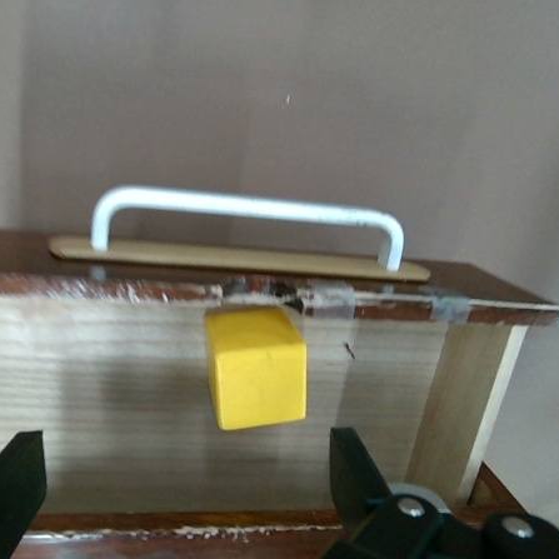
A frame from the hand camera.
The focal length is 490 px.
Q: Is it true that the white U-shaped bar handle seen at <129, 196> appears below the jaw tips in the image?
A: No.
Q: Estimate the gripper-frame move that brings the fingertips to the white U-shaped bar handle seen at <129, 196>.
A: Go 1.3 inches to the left, 3.2 inches up and 3.2 inches forward.
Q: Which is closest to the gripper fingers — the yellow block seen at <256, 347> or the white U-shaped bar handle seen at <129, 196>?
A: The yellow block — that one's closer.
